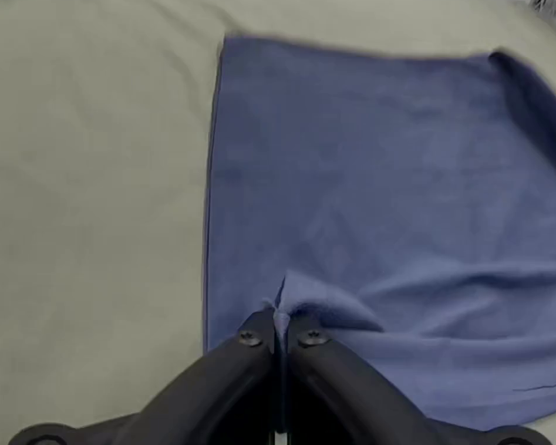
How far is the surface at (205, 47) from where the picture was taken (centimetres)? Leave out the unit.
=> 32.4
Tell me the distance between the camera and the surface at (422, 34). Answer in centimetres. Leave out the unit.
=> 42.9
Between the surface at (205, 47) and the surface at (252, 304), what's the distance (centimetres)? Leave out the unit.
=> 28.2
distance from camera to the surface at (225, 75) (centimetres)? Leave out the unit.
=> 29.8
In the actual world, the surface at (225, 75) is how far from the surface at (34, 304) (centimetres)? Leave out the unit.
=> 25.5
